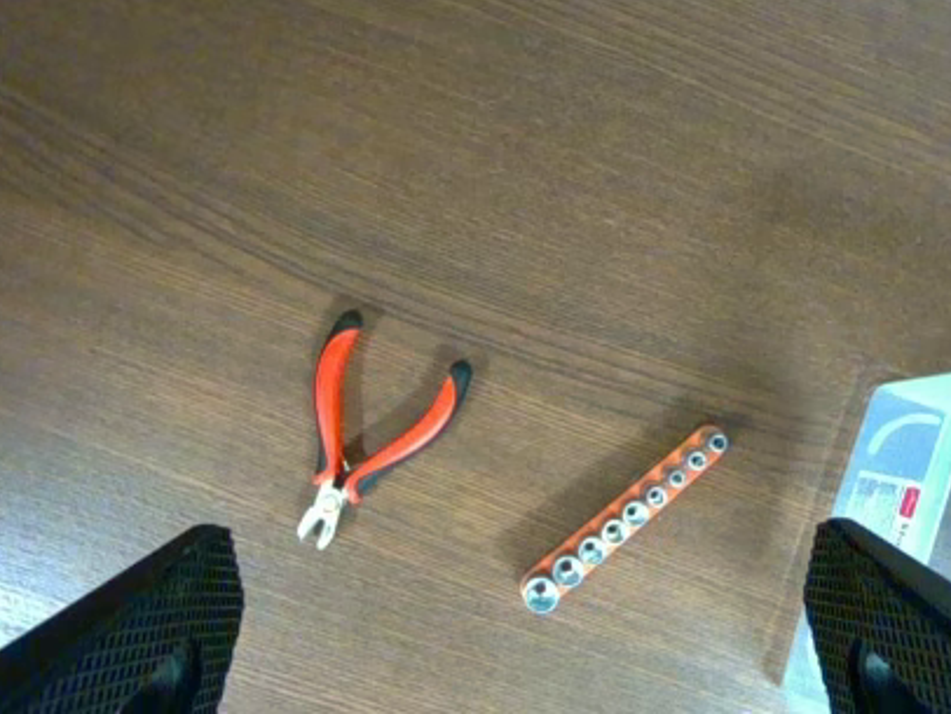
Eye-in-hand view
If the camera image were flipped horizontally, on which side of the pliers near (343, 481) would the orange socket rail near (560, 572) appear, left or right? Left.
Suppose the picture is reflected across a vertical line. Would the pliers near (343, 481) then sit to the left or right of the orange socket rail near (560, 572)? Right.
